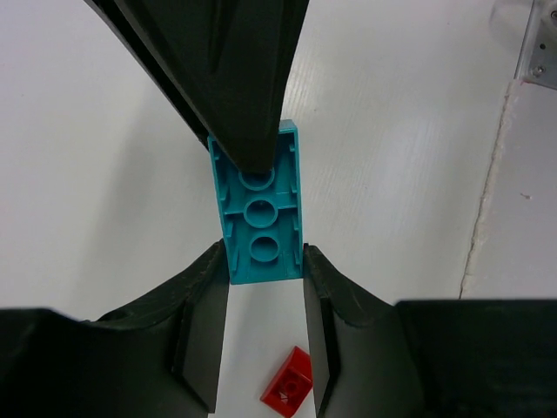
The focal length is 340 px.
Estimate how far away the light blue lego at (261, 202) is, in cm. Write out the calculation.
True size ≈ 3.1 cm
Endpoints: (219, 209), (300, 197)
Size in the image = √((300 - 219)² + (209 - 197)²) = 82 px
Distance from the camera = focal length × true size / size in the image = 340 × 3.1 / 82 = 12.9 cm
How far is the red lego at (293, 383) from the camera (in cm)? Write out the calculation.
True size ≈ 3.4 cm
Endpoints: (277, 373), (307, 392)
Size in the image = √((307 - 277)² + (392 - 373)²) = 36 px
Distance from the camera = focal length × true size / size in the image = 340 × 3.4 / 36 = 32.1 cm
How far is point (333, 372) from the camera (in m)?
0.07
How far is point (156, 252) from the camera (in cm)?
34.7
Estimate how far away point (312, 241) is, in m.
0.35
